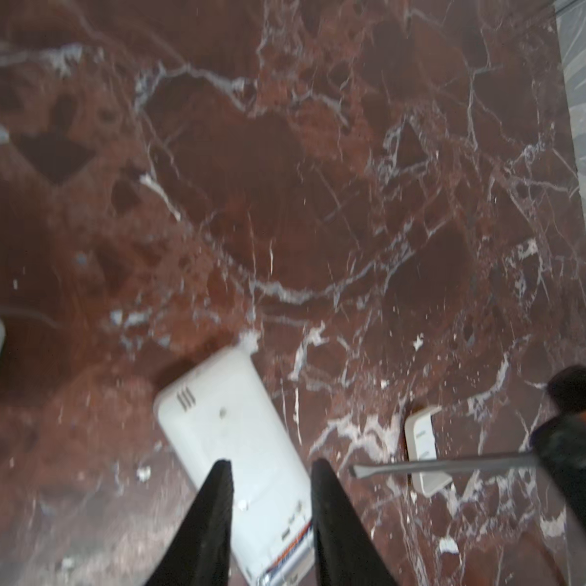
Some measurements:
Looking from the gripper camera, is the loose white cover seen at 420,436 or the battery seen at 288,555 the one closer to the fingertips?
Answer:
The battery.
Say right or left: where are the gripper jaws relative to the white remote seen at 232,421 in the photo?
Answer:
Right.
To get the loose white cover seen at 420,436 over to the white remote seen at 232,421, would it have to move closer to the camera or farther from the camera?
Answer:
Closer.
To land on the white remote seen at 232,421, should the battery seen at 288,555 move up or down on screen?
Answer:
Up.
